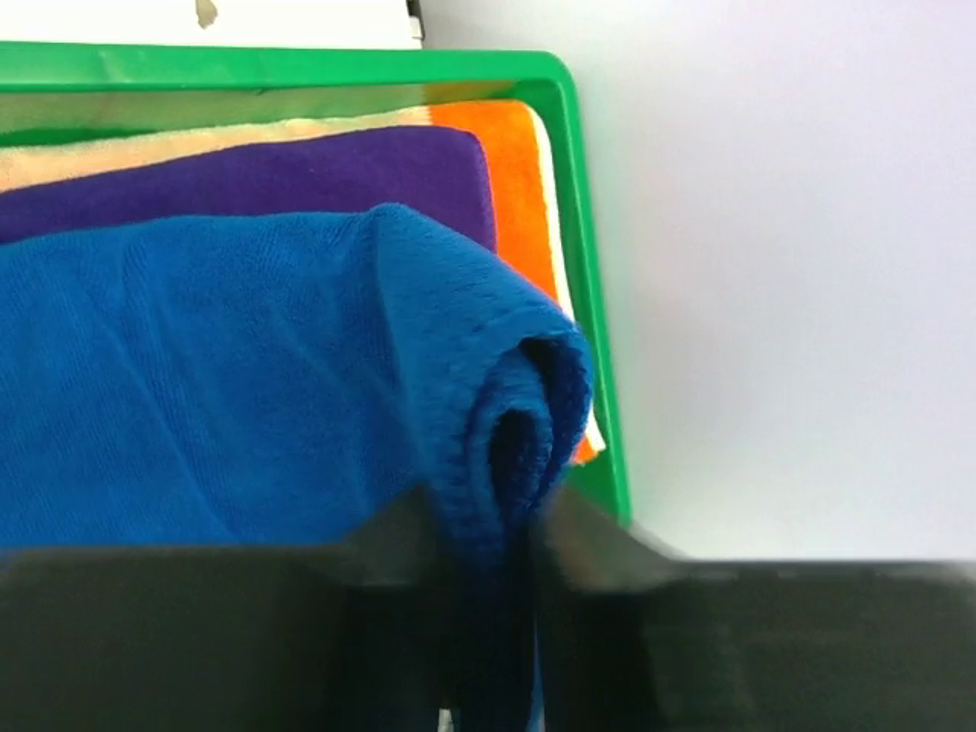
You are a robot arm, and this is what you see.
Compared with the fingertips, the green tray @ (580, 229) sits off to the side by 1.5 inches right.
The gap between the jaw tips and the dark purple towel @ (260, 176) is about 4.8 inches.
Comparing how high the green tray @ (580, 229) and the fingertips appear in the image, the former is higher.
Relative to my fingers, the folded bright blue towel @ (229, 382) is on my left.
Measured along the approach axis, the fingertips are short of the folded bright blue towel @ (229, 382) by 0.9 inches.
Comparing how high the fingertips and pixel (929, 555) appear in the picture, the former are higher.
